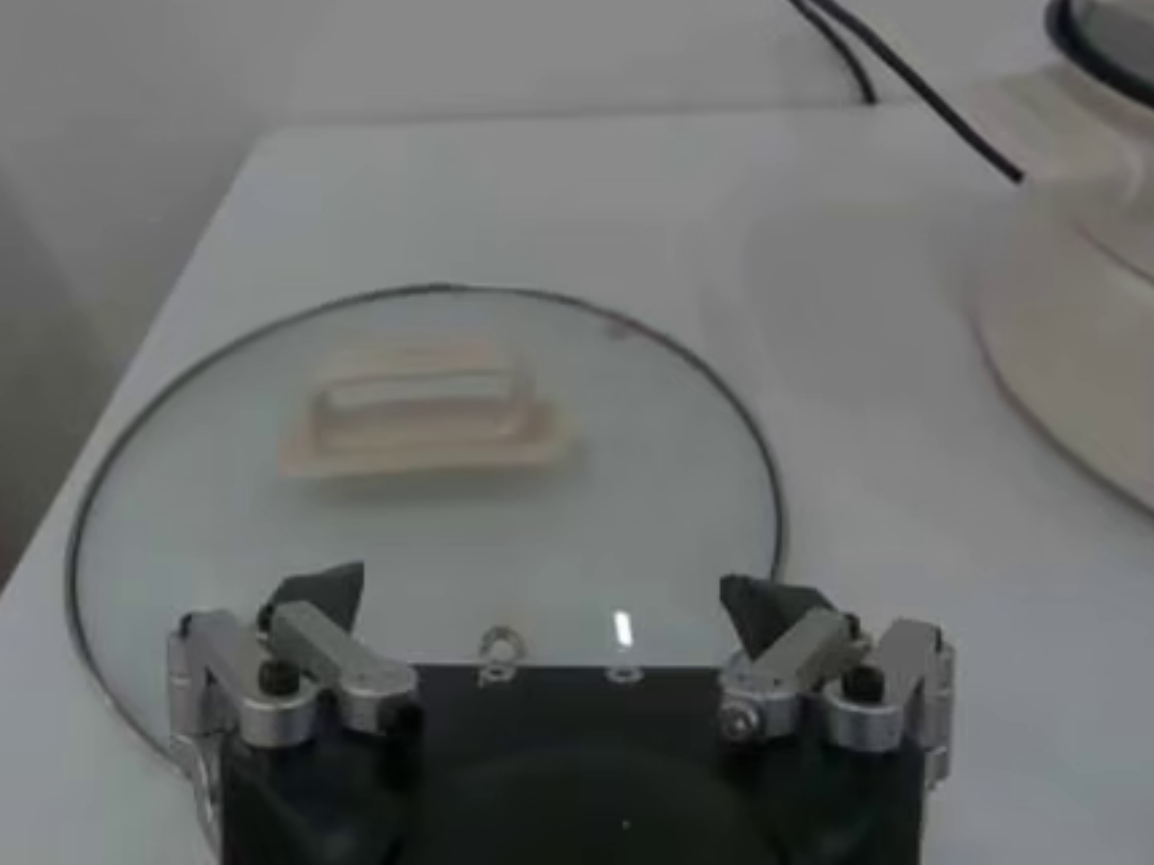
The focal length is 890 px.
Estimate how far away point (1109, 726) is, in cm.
27.9
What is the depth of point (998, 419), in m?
0.390
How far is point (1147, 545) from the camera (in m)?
0.333
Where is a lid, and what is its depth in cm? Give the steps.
Location: (581, 526)
Endpoints: (70, 549), (763, 446)
Apparent size = sqrt((763 - 70)^2 + (549 - 446)^2) = 701 px
True size: about 28.5 cm
Depth = focal length * true size / apparent size = 890 * 28.5 / 701 = 36.2 cm
